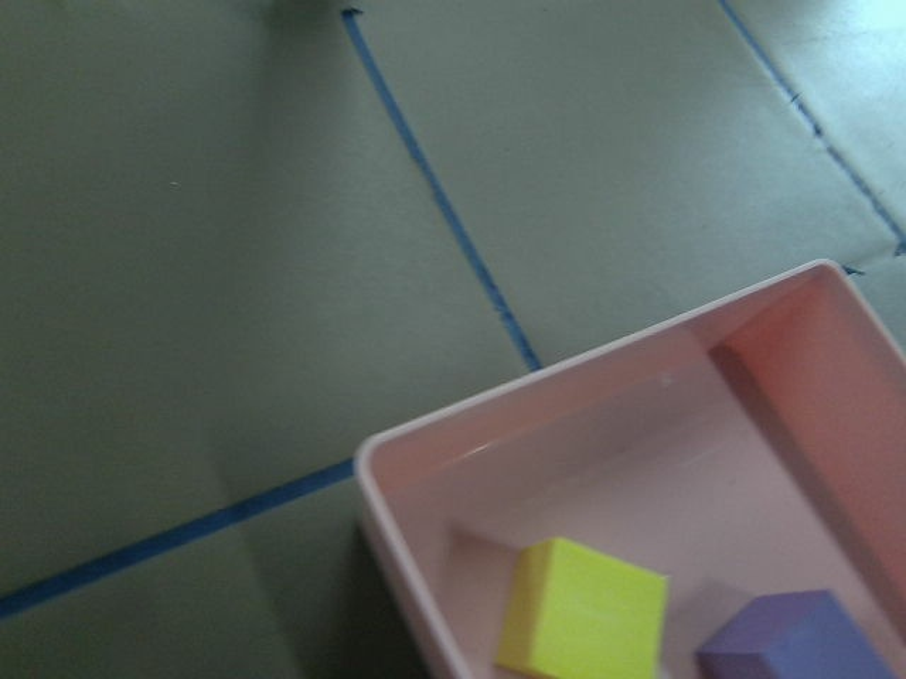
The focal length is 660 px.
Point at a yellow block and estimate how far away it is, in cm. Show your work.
Position in the image: (586, 608)
Edges: (510, 599), (660, 632)
Apparent size = √((660 - 510)² + (632 - 599)²) = 154 px
Physical size ≈ 7.7 cm
Depth = focal length · physical size / apparent size = 660 · 7.7 / 154 = 33.0 cm
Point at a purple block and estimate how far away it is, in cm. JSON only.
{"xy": [797, 635], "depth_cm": 33.7}
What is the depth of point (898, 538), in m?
0.422
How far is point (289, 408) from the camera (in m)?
0.385
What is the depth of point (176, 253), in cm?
40.9
